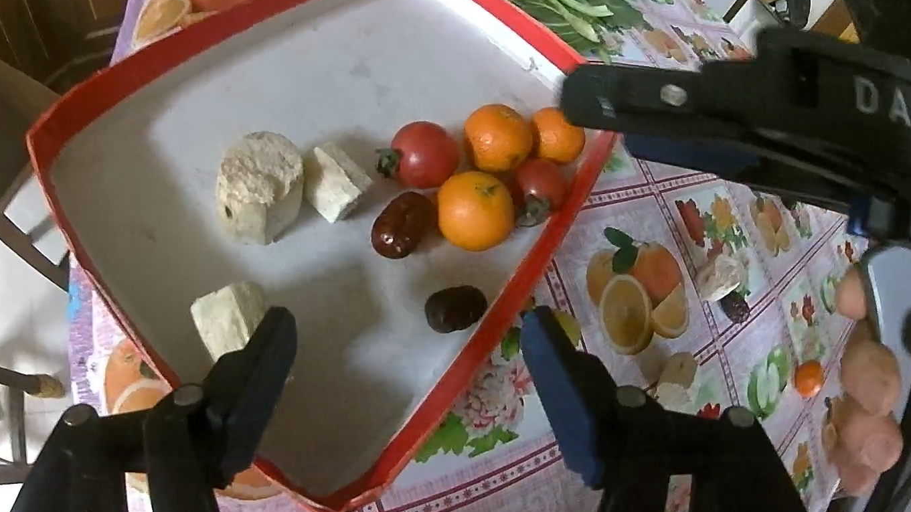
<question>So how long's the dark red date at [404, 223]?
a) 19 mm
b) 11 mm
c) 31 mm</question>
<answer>c) 31 mm</answer>
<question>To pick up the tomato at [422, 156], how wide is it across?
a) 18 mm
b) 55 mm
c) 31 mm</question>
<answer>c) 31 mm</answer>
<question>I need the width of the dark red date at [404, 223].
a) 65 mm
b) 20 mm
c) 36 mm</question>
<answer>b) 20 mm</answer>
